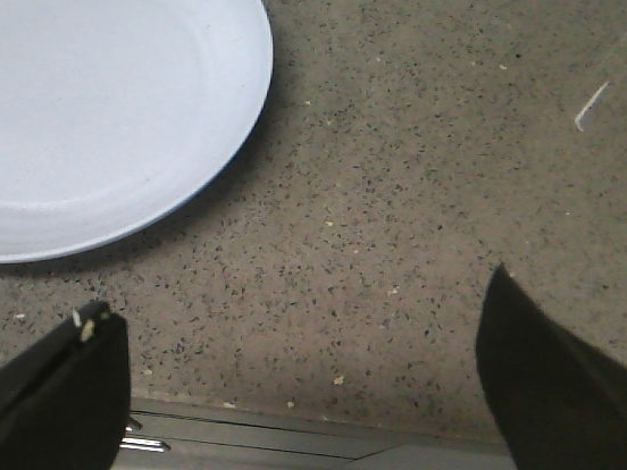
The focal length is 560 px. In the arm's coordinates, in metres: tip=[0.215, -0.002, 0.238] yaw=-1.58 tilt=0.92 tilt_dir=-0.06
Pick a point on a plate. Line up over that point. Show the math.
Plate: pixel (101, 52)
Where the gripper would land: (282, 433)
Gap right in the image ≈ -0.101 m
Gap up in the image ≈ 0.192 m
Image right, in the arm's axes = (cos(yaw), sin(yaw)) = (cos(-1.58), sin(-1.58)) = (-0.009, -1.000)
Image up, in the arm's axes = (-sin(yaw), cos(yaw)) = (1.000, -0.009)
Move = gap right × image right + gap up × image up = -0.101 × (-0.009, -1.000) + 0.192 × (1.000, -0.009) = (0.193, 0.099) m
Goal = tip + move = (0.215, -0.002) + (0.193, 0.099) = (0.408, 0.097) m
Length of the move = √(0.193² + 0.099²) = 0.217 m
Lined up before moving (within 0.02 m)? 0.217 ≥ 0.02, so no
